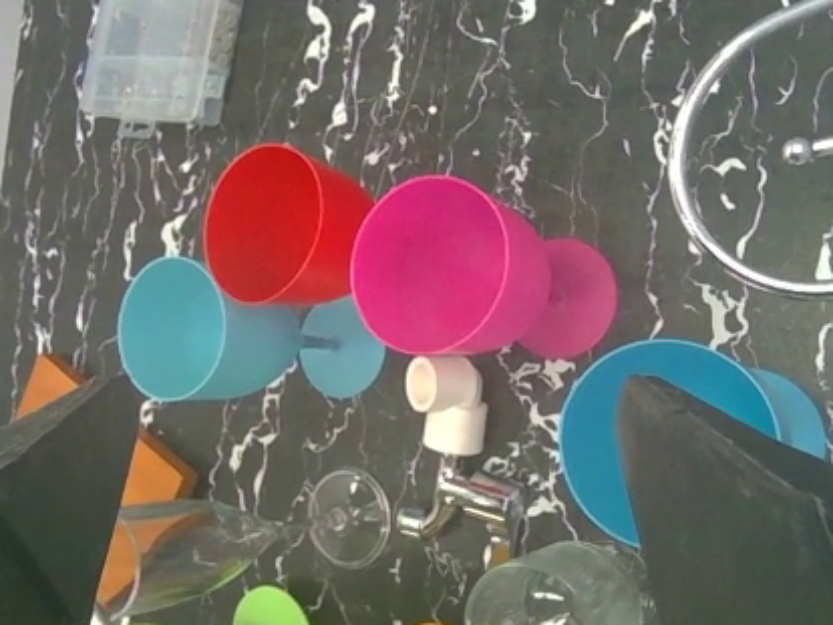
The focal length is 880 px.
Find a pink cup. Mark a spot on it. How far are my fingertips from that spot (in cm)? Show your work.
Where the fingertips would meet: at (374, 394), depth ≈ 14.9 cm
Pink cup: at (451, 262), depth ≈ 44.9 cm
Ahead = object depth − fingertip depth = 44.9 − 14.9 = 30.0 cm
Right of the fingertips ≈ 3.6 cm
Down from the fingertips ≈ -2.9 cm
Distance = √(ahead² + right² + down²) = √(30.0² + 3.6² + (-2.9)²) = 30.4 cm
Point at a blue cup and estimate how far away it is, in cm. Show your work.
Location: (192, 318)
Edge pixels: (119, 329), (298, 329)
Span in the image = 298 − 119 = 179 px
Actual span ≈ 10.5 cm
Depth = focal length × actual span ÷ span in the image = 880 × 10.5 ÷ 179 = 51.6 cm
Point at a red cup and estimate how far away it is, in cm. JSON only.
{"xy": [286, 212], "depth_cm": 50.4}
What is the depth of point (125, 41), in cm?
73.5
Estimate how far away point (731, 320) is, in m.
0.483
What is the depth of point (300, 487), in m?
0.631
